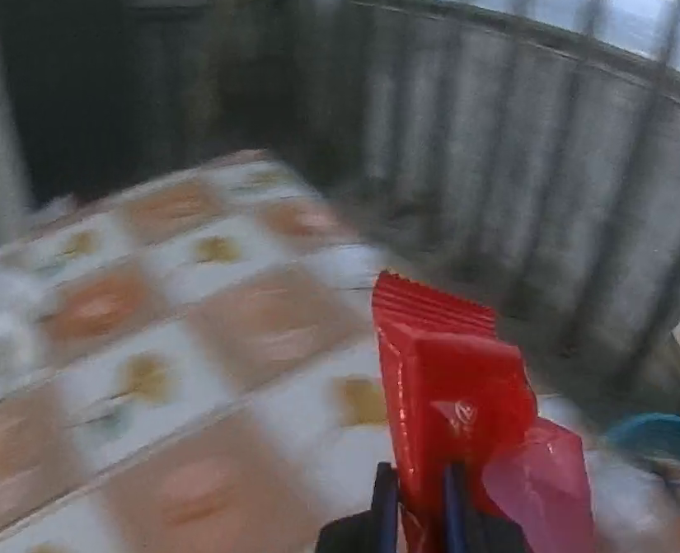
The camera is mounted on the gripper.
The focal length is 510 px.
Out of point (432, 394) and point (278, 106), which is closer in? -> point (432, 394)
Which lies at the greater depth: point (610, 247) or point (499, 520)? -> point (610, 247)
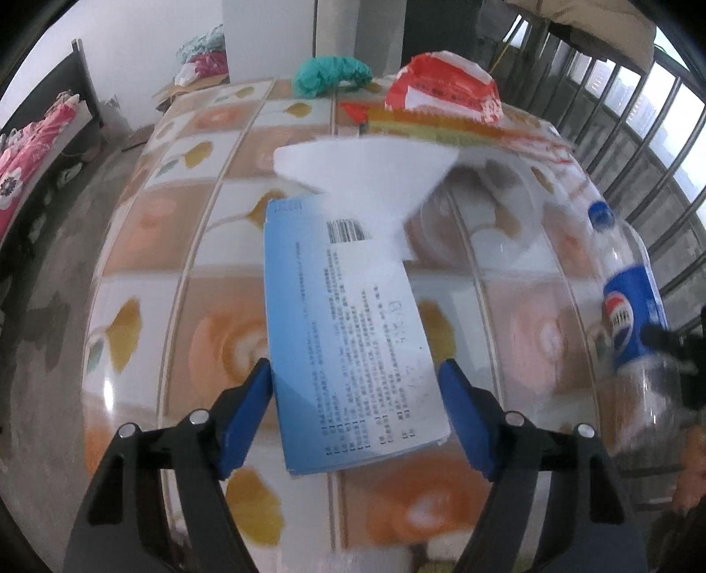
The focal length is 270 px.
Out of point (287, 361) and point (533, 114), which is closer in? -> point (287, 361)
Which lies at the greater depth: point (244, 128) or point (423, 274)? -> point (244, 128)
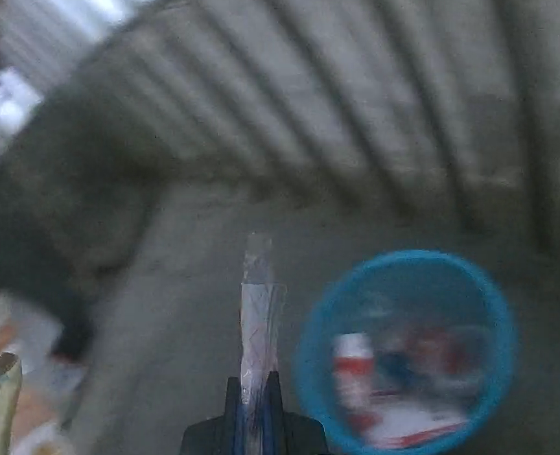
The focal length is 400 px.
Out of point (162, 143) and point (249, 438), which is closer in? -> point (249, 438)
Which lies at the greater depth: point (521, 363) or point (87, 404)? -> point (87, 404)
